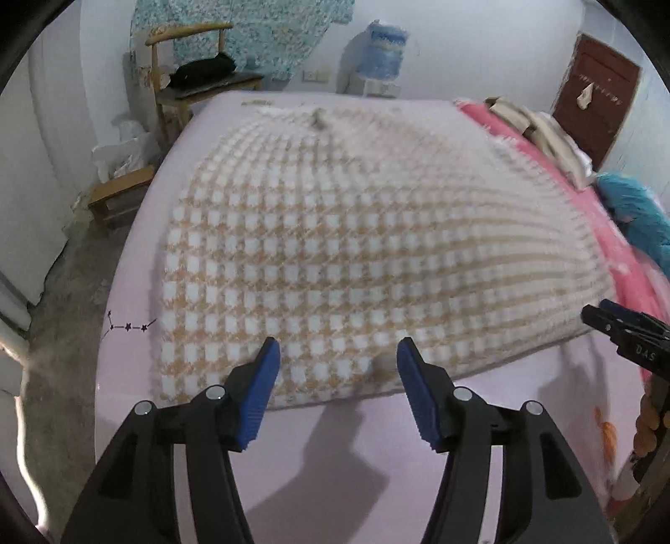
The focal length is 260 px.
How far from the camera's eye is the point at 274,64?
3.474ft

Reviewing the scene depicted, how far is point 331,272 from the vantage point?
0.464 ft

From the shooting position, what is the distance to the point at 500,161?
25.5cm

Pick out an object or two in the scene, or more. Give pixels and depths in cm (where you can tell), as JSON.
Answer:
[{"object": "wooden chair", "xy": [183, 32]}, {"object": "big knitted garment", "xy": [335, 250], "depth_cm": 14.5}, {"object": "blue water bottle", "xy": [385, 49]}]

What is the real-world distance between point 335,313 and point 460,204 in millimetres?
119

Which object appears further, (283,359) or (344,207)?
(344,207)

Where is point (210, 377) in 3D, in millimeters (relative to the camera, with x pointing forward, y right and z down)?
(108, -60, 46)

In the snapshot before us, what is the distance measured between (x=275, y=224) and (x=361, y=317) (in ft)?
0.24

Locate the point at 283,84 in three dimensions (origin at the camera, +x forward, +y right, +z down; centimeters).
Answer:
(119.2, -30.7, -118.8)

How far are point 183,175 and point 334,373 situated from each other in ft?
0.79

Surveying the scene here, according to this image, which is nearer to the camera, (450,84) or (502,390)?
(502,390)

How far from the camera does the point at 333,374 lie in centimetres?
11.7

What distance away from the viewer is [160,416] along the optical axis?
64 mm

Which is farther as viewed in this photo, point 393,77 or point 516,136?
point 393,77

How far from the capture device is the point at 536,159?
0.37 m

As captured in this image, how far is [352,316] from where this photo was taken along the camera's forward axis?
0.14 m

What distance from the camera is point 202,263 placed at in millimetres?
128

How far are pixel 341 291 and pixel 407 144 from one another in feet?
0.55
